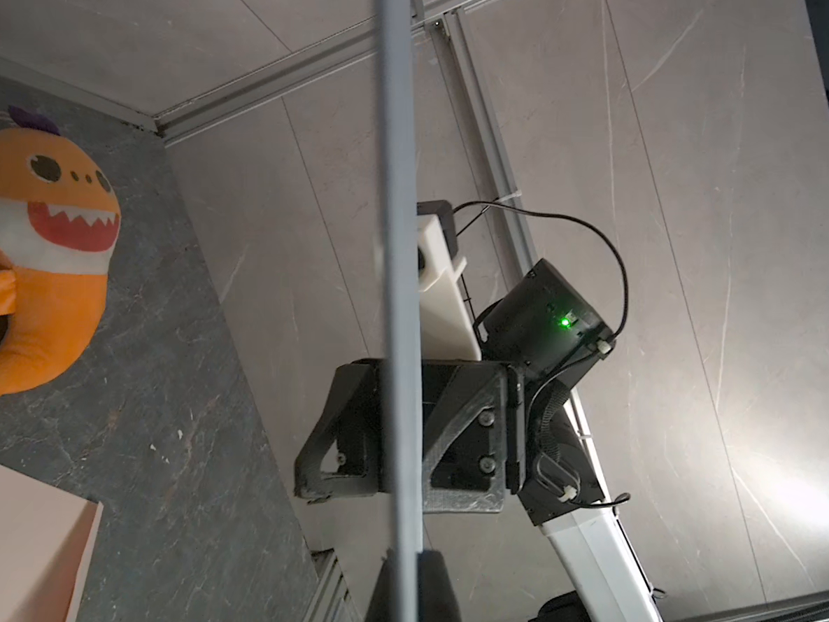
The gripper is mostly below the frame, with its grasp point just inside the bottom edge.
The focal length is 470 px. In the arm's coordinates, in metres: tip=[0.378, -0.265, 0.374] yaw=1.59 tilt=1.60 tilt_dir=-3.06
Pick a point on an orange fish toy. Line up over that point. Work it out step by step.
Orange fish toy: at (38, 196)
Where the gripper would land: left of the image
Offset right in the image ≈ -0.136 m (measured parallel to the ground, though from here the point appears right of the landing spot)
Offset up in the image ≈ 0.311 m
Image right, in the arm's axes = (cos(yaw), sin(yaw)) = (cos(1.59), sin(1.59)) = (-0.019, 1.000)
Image up, in the arm's axes = (-sin(yaw), cos(yaw)) = (-1.000, -0.019)
Move = offset right × image right + offset up × image up = -0.136 × (-0.019, 1.000) + 0.311 × (-1.000, -0.019) = (-0.308, -0.142) m
Target = tip + move = (0.378, -0.265) + (-0.308, -0.142) = (0.070, -0.407) m
Length of the move = √((-0.308)² + (-0.142)²) = 0.339 m
Already lined up (within 0.02 m)? 0.339 ≥ 0.02, so no
